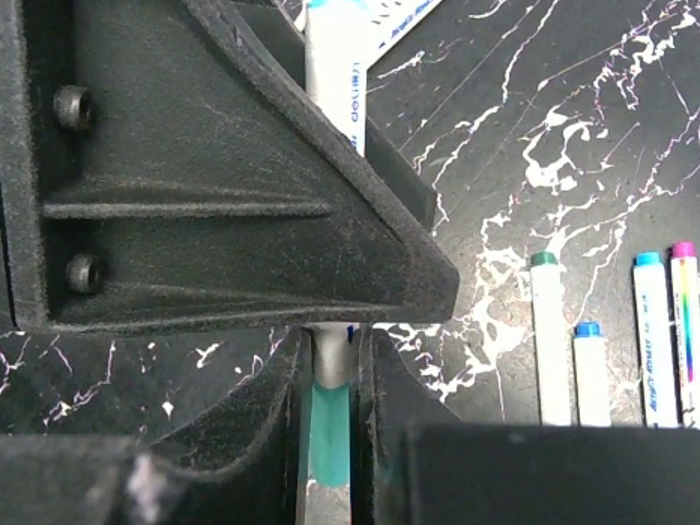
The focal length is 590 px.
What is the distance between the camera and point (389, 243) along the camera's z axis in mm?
117

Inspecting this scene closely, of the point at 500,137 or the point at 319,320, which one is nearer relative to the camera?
the point at 319,320

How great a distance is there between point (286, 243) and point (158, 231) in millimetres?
24

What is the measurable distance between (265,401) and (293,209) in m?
0.04

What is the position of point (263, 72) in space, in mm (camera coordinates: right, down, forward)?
(-14, -31, 98)

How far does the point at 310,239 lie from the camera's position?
0.12m

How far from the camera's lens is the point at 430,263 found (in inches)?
4.71

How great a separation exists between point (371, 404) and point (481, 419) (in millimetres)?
202

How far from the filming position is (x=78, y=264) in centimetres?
10.9

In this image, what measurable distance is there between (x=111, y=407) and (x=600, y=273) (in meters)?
0.26

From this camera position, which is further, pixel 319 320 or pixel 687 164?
pixel 687 164

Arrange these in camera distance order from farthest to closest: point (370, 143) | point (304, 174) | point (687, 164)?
point (687, 164), point (370, 143), point (304, 174)

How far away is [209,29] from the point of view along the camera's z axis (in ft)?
0.30

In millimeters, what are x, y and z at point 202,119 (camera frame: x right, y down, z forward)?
(-26, -25, 105)

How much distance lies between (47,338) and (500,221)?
25.3cm

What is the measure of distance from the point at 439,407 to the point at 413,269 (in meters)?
0.04

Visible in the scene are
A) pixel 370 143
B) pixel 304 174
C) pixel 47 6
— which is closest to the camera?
pixel 47 6

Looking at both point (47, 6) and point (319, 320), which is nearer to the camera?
point (47, 6)

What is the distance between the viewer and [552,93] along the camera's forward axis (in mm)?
296

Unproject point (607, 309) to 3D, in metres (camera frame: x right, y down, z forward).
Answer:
(0.122, 0.022, 0.275)

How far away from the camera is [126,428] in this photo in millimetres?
312

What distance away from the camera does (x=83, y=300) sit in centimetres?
11.0

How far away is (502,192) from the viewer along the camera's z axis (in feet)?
0.96
